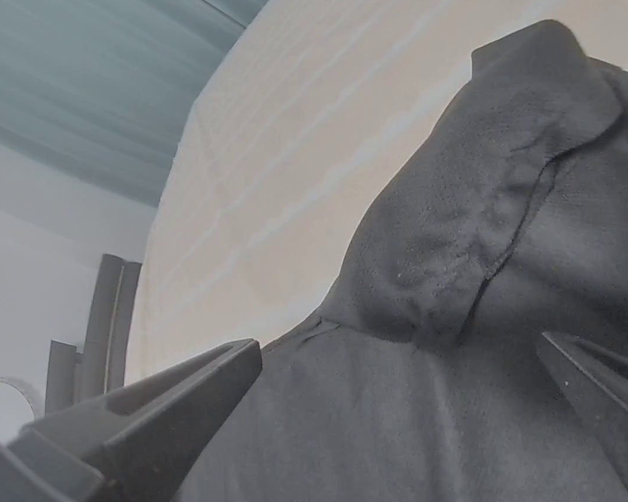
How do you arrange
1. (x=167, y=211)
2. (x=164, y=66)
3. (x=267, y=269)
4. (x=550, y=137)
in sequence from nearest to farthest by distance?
1. (x=550, y=137)
2. (x=267, y=269)
3. (x=167, y=211)
4. (x=164, y=66)

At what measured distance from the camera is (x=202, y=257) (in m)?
0.40

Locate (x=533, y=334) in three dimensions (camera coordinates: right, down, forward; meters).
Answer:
(0.072, 0.032, 0.087)

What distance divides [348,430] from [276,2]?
3.079 feet

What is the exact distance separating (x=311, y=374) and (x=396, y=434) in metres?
0.06

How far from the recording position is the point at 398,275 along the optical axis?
0.375ft

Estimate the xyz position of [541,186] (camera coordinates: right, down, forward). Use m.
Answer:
(0.075, -0.019, 0.081)

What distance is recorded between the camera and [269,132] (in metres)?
0.34

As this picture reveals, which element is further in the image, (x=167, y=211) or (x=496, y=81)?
(x=167, y=211)

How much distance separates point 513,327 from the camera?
94mm

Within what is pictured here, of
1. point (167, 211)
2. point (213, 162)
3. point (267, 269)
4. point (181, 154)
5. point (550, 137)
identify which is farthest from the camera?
point (181, 154)

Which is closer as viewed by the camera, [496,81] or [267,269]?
[496,81]

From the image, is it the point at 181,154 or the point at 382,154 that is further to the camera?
the point at 181,154

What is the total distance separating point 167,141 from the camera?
1.76m

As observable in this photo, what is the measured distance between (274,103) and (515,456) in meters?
0.40

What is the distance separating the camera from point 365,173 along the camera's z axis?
18.4 centimetres

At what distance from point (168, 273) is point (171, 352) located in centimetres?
17.6

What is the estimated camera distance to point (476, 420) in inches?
3.89

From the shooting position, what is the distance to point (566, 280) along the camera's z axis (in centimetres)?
8.0

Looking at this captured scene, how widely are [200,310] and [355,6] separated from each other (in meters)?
0.40

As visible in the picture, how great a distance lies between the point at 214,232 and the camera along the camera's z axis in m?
0.39

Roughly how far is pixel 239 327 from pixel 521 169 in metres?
0.25

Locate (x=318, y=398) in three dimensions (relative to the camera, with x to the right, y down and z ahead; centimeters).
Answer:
(0.0, 8.2, 16.8)
